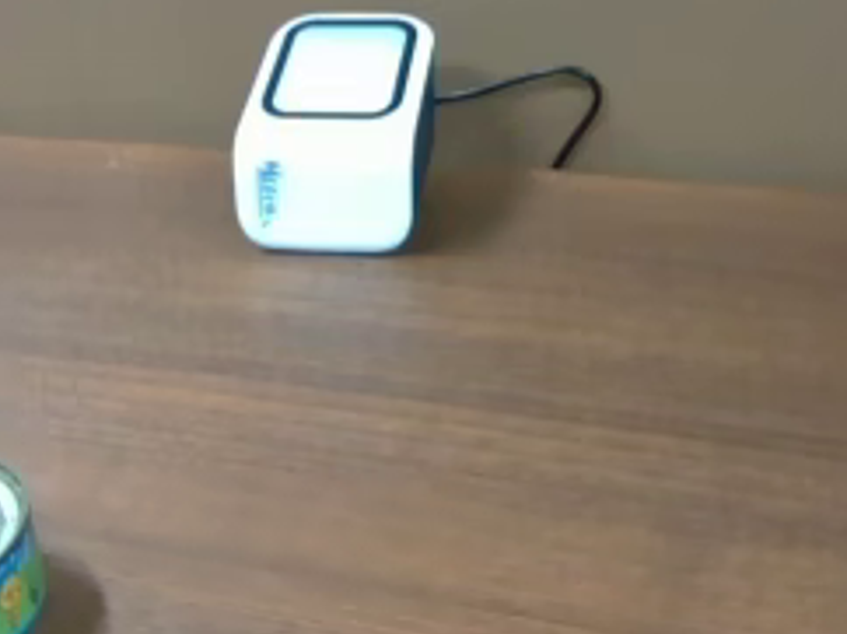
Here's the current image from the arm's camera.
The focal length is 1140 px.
the white scanner width:
9.4 cm.
viewer distance to the white scanner:
54.9 cm.
